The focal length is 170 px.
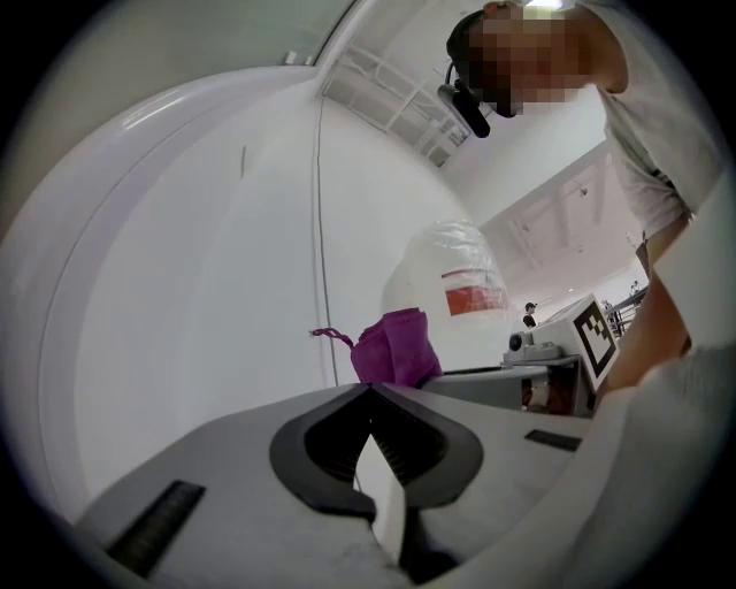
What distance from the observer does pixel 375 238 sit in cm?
56.8

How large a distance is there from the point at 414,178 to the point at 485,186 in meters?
1.118

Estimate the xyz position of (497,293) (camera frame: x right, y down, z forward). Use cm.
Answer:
(29.5, -0.1, 34.6)

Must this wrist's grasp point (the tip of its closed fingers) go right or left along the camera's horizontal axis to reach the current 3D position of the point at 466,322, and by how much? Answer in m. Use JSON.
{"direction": "right", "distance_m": 0.193}

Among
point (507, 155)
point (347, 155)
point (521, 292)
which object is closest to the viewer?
point (347, 155)

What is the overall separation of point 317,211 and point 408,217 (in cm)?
47.2

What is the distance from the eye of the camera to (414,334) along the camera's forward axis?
12.6cm

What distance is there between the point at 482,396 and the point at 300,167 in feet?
2.402

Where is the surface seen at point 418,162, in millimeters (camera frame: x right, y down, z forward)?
(491, -1325, 1462)

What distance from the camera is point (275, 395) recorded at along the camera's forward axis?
0.261 m

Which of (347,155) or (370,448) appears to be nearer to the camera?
(370,448)

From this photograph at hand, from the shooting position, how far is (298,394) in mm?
284

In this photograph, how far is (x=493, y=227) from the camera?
159.7 cm

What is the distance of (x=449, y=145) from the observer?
175.2 cm

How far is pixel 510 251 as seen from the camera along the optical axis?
374.7cm

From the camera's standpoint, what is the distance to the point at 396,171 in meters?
0.973

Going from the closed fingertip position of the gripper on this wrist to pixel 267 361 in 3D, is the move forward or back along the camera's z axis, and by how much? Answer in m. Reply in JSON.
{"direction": "forward", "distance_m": 0.165}

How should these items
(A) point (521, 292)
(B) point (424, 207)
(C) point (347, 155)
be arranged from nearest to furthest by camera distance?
(C) point (347, 155) → (B) point (424, 207) → (A) point (521, 292)

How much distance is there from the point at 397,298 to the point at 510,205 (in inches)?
69.95

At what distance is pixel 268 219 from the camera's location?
0.374 meters

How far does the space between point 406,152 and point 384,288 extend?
1.729m

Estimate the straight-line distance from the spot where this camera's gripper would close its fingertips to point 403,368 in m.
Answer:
0.024

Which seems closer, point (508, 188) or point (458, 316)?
point (458, 316)

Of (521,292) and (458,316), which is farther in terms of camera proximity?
(521,292)

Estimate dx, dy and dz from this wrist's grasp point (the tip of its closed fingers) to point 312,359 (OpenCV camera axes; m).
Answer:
(-0.121, 0.076, 0.213)

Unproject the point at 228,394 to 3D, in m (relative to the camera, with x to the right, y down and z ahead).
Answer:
(-0.233, 0.165, 0.216)

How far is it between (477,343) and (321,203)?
0.564 metres
